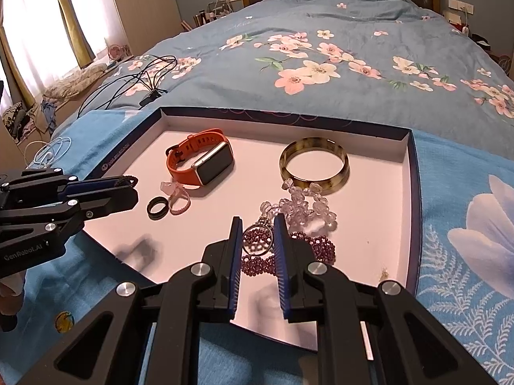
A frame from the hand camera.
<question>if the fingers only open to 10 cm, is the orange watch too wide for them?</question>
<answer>No.</answer>
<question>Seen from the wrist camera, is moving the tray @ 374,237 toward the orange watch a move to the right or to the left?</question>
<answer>left</answer>
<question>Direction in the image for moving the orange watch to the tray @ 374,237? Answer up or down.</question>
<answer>down</answer>
